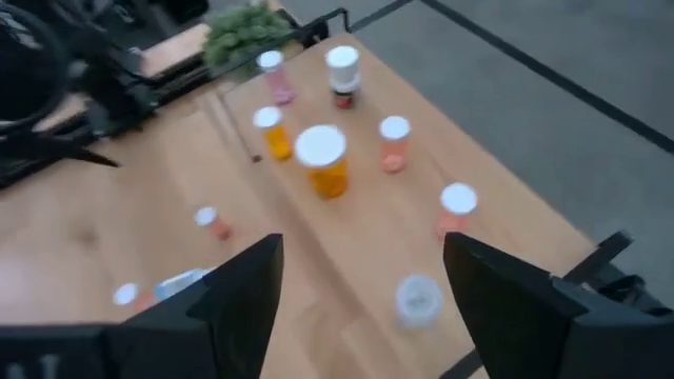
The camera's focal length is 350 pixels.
Operator: Would the white cap @ <321, 140> go between two walls 10 cm apart? (yes/no)
Robot: Yes.
Operator: Out of the pinkish-orange bottle @ <394, 126> and the pink bottle @ <270, 61>, which is closer in?
Robot: pinkish-orange bottle
